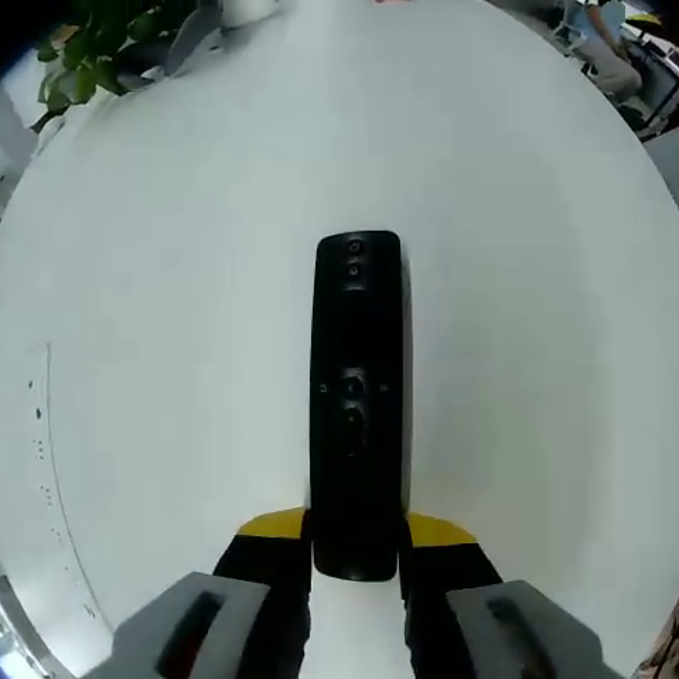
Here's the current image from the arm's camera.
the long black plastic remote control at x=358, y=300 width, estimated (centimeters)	3.6
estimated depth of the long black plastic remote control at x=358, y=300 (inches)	4.6
